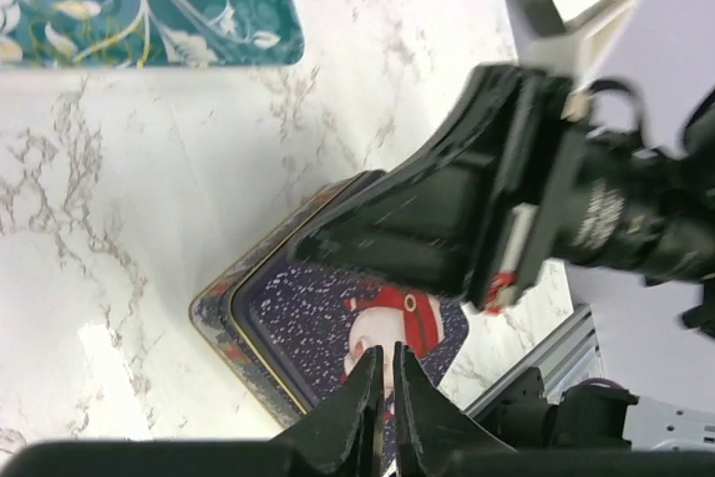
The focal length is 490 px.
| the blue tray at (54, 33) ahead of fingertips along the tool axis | 20.3 centimetres |
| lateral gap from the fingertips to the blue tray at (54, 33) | left: 18.5 centimetres |
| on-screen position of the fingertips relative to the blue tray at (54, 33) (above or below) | below |
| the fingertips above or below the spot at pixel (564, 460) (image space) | above |
